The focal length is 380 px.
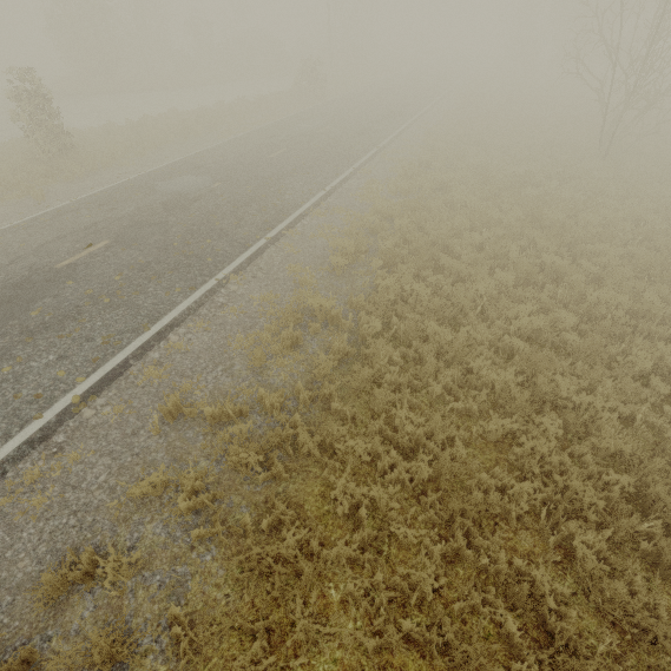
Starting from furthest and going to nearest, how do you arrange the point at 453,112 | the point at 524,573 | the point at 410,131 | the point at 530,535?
the point at 453,112 > the point at 410,131 > the point at 530,535 > the point at 524,573

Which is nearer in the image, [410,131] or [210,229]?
[210,229]

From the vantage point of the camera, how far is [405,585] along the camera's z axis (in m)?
4.26

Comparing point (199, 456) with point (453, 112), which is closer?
point (199, 456)

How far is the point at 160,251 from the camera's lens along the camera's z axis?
10.0 metres

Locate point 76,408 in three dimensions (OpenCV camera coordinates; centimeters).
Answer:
(-422, 120, 626)

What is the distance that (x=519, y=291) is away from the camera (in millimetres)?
8877

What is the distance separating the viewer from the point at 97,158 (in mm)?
17191

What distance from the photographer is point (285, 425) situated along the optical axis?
6.15 meters

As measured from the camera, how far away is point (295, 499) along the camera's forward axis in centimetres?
503

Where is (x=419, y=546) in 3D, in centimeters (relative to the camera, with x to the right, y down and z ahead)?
(110, 277, 482)

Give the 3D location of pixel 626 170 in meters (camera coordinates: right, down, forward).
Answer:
(12.57, -7.10, 16.08)

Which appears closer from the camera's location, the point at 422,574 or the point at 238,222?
the point at 422,574

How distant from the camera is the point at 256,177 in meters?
14.6

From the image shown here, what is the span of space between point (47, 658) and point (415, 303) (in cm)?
795

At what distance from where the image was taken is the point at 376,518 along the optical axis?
201 inches

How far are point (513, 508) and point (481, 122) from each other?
79.7 ft

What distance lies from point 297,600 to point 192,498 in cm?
188

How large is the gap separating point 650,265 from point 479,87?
3122cm

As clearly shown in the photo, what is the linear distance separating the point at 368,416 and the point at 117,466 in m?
3.88

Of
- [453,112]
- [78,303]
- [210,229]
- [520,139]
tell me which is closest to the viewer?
[78,303]

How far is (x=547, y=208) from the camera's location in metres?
12.8
